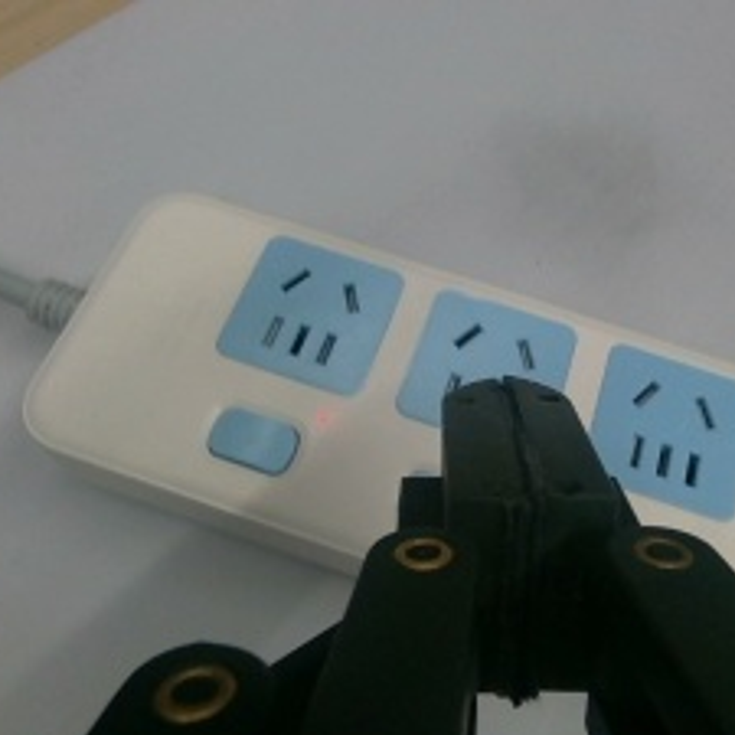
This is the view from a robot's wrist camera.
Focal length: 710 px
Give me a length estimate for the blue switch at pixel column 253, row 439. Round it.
2 cm
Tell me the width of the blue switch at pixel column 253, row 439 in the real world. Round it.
1 cm
